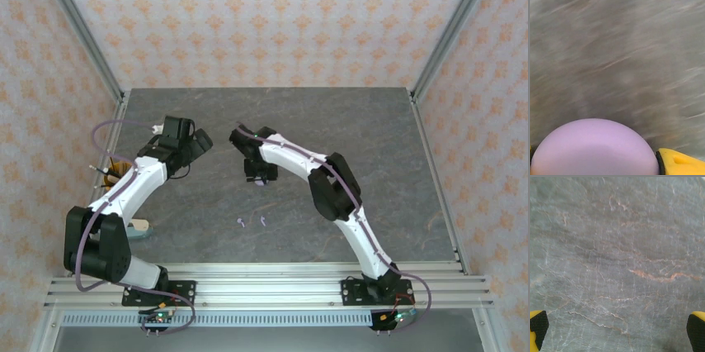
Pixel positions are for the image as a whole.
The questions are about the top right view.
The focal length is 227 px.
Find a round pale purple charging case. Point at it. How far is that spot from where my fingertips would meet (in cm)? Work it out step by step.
Where the fingertips would meet: at (599, 160), depth: about 9.3 cm
Round pale purple charging case: at (593, 150), depth: about 7.3 cm
Ahead = object depth - fingertip depth = 7.3 - 9.3 = -2.0 cm
Right of the fingertips: about -0.2 cm
Down from the fingertips: about -1.1 cm
Total distance = sqrt(ahead^2 + right^2 + down^2) = sqrt((-2.0)^2 + (-0.2)^2 + (-1.1)^2) = 2.3 cm
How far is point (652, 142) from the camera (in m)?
0.096
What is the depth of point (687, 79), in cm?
8.8
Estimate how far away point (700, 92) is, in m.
0.090
